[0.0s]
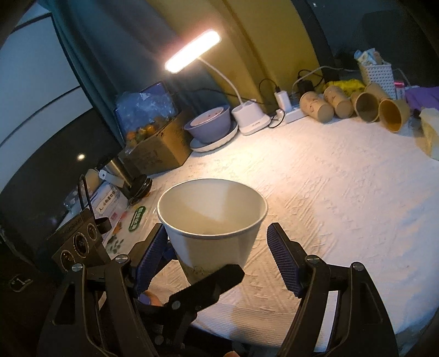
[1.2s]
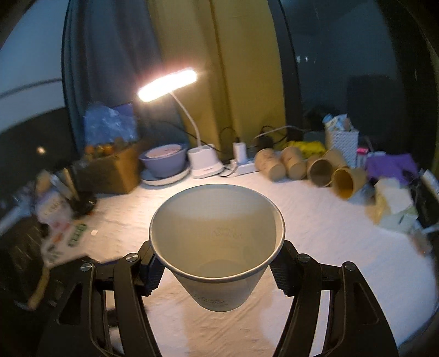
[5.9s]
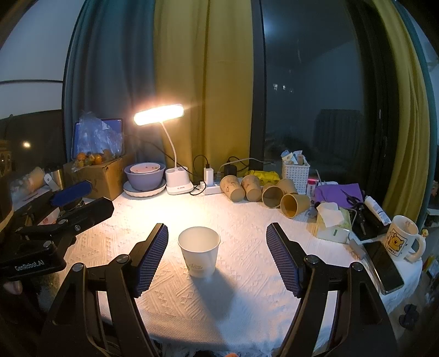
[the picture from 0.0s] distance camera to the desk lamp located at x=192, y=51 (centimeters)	31
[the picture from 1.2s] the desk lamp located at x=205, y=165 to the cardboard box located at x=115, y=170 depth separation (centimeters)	11
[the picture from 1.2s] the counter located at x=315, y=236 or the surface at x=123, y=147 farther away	surface at x=123, y=147
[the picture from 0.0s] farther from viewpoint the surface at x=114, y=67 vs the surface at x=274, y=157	surface at x=114, y=67
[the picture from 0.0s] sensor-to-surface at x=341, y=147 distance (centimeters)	26
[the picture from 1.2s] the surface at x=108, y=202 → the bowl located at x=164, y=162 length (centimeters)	22
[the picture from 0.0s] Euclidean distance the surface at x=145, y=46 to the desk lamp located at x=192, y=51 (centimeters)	33
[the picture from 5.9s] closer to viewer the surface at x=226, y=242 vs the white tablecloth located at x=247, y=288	white tablecloth located at x=247, y=288
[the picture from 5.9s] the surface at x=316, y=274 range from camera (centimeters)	6
